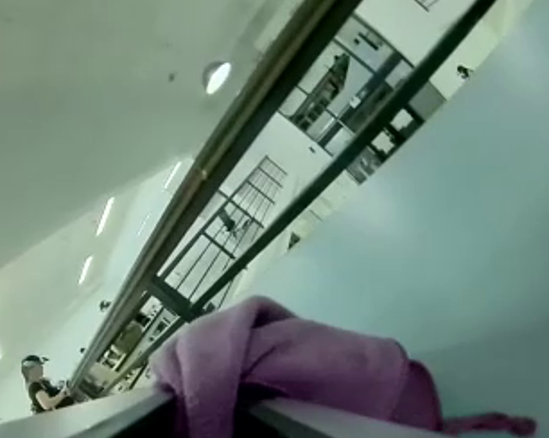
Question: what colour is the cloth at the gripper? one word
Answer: Purple

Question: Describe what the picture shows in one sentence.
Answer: A tilted wrist-camera view of a bunched-up purple cloth at the gripper over a pale surface, with a large indoor room, ceiling lights and a person in a cap in the background.

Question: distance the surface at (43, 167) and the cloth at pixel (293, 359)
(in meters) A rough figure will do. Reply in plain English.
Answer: The distance is about 3.3m.

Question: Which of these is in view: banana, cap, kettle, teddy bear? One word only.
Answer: Cap

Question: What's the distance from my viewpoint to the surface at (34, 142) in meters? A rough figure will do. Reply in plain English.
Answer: Approximately 2.1m.

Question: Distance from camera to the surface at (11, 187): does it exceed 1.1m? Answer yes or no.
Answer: yes

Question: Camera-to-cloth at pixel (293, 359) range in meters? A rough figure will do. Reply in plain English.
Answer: Approximately 0.1m.

